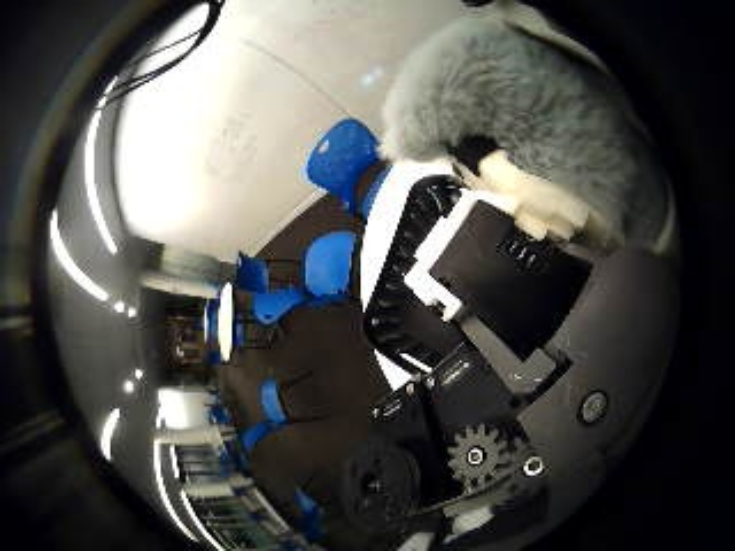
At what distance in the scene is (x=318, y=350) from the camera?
1.766 m

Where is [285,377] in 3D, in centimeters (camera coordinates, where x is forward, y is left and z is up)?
(202.2, 110.2, -148.2)

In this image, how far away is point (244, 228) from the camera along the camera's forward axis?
8.365 feet

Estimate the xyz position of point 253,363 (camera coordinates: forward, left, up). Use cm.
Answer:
(269.1, 214.2, -178.6)

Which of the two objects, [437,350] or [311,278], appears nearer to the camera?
[437,350]

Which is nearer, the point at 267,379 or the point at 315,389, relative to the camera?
the point at 315,389

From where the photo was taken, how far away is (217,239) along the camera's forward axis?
259.9 centimetres

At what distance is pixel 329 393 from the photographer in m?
1.549

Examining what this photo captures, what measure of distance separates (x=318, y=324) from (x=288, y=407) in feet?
4.665

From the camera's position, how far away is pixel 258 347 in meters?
2.235

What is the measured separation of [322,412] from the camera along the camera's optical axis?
1543 mm

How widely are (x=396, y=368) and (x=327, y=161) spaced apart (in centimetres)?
99.6

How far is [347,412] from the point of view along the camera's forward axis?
1384 mm

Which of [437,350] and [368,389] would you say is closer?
[437,350]

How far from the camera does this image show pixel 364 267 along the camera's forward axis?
0.536 meters

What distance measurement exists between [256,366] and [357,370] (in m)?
2.443

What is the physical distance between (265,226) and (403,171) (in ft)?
9.233

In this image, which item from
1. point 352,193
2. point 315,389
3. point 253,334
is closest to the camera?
point 352,193

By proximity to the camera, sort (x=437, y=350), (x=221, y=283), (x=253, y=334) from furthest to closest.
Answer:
1. (x=221, y=283)
2. (x=253, y=334)
3. (x=437, y=350)

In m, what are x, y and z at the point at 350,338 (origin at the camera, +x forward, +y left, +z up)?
(1.565, 0.143, -0.640)

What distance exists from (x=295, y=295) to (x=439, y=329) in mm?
694

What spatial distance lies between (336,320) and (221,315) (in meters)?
1.575

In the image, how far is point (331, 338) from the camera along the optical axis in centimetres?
168.7
